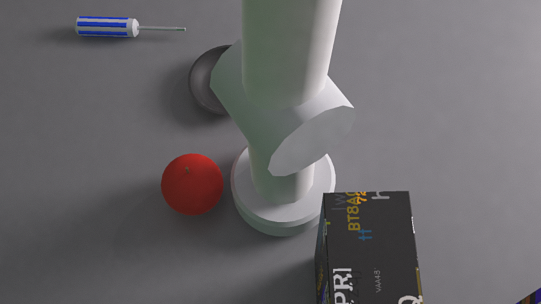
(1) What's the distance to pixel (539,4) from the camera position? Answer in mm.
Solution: Close to 723mm.
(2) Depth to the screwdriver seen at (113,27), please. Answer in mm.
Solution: The camera is 699mm from the screwdriver seen at (113,27).
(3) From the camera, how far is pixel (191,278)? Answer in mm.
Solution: 584mm.
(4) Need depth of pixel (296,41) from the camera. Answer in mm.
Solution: Approximately 356mm.
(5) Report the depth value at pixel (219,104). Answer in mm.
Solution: 666mm or so.
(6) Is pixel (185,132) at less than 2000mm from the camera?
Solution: yes
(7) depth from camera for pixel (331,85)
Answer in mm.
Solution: That's 443mm.
